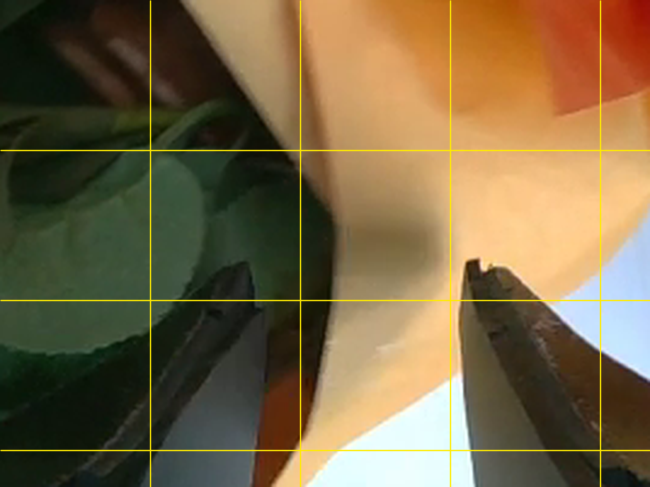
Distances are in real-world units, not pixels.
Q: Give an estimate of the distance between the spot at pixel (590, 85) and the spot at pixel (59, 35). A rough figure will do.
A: Around 88 mm
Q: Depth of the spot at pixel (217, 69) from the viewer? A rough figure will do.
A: Around 155 mm
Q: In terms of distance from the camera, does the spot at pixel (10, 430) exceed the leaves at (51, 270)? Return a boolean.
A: False
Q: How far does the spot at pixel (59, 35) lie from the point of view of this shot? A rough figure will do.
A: Around 148 mm
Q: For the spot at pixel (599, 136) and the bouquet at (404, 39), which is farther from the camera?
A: The spot at pixel (599, 136)
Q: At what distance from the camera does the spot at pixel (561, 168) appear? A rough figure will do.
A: Around 172 mm
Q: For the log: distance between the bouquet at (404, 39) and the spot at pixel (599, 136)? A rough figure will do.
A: Around 49 mm
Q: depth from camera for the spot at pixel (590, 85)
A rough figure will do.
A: Around 161 mm
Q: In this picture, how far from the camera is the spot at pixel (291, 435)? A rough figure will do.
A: Around 167 mm
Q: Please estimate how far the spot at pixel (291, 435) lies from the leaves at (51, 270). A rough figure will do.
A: Around 56 mm
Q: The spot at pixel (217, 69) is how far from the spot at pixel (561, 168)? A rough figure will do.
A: Around 65 mm
